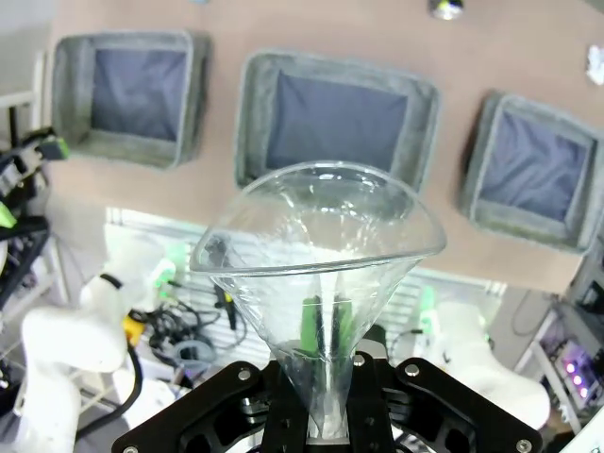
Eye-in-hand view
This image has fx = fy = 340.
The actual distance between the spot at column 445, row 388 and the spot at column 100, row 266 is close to 2211 millimeters.
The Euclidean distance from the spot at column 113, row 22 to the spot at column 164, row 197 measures 362 millimeters.
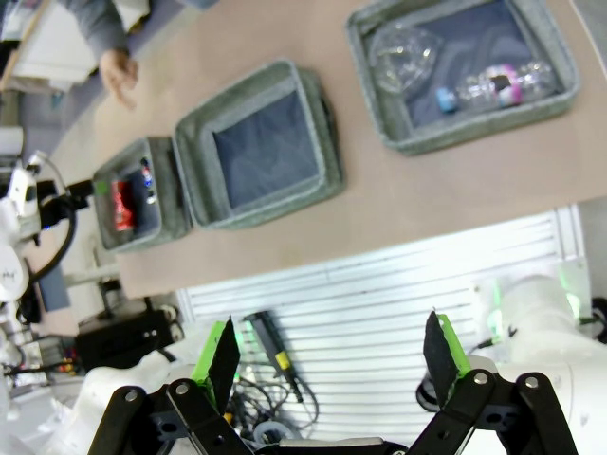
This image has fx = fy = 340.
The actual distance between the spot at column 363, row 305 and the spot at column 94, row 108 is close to 3072 millimeters.
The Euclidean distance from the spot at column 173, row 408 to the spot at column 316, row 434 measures 882 millimeters.
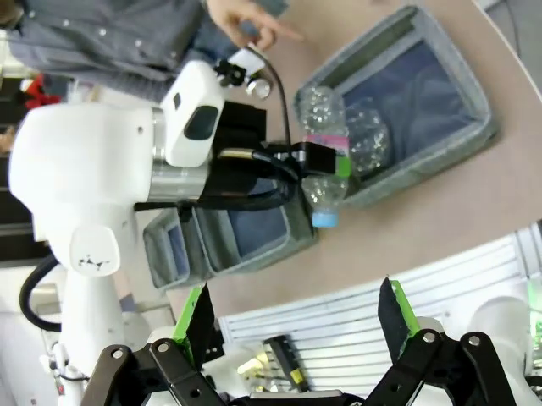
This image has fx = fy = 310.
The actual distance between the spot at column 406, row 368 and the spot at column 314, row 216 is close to 299 millimeters.
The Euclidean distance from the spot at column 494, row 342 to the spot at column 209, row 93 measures 467 millimeters.
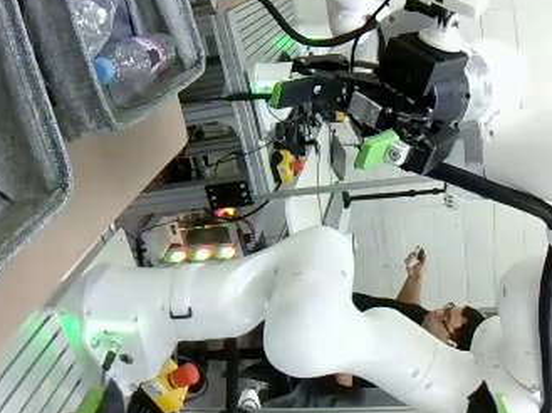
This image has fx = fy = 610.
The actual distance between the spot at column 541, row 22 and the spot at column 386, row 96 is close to 3060 millimeters.
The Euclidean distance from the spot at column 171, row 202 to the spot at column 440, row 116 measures 1611 millimeters.
